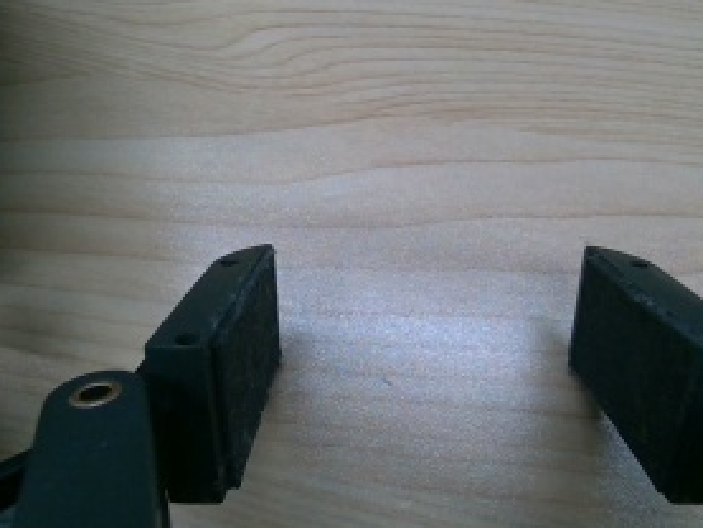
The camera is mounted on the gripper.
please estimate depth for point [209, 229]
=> 0.133 m
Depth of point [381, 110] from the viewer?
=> 0.147 m
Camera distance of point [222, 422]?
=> 0.070 m
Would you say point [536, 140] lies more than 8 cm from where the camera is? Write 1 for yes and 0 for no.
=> 1
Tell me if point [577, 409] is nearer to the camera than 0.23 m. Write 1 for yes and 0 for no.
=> 1
